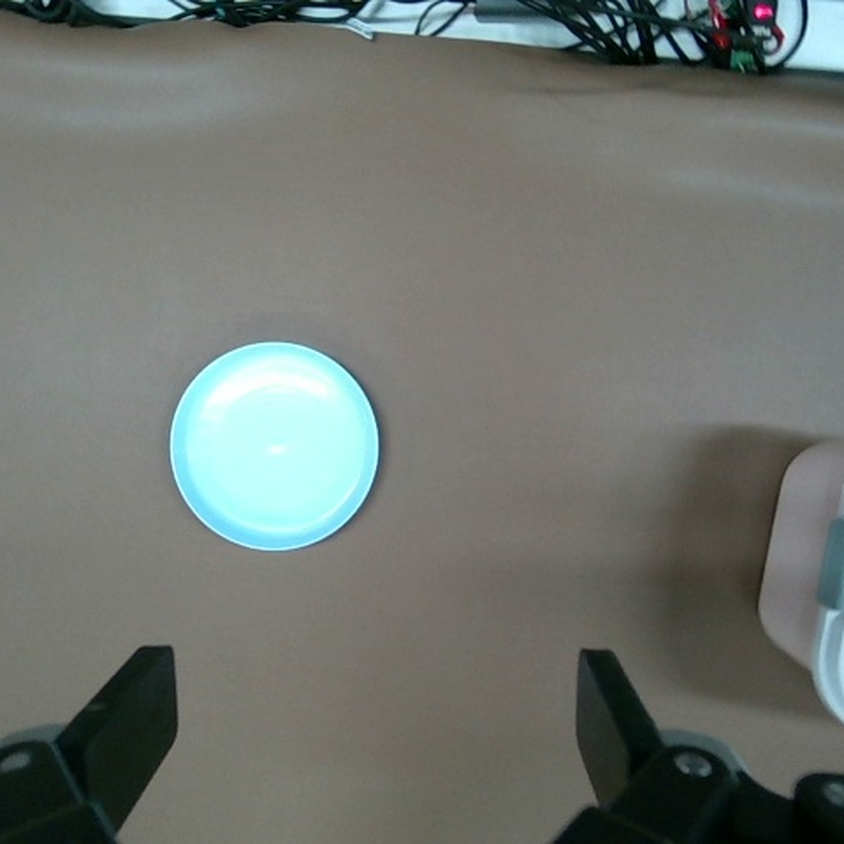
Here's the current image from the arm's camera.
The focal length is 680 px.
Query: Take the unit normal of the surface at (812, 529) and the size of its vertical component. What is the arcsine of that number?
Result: approx. 11 degrees
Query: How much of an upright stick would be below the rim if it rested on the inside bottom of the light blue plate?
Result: approx. 1.2 centimeters
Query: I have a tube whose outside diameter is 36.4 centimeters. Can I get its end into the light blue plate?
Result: nope
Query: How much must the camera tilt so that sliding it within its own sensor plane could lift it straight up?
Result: approx. 89 degrees
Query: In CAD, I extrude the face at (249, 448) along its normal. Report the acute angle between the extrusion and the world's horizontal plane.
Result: approx. 89 degrees
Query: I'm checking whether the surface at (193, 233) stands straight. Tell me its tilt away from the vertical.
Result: approx. 90 degrees
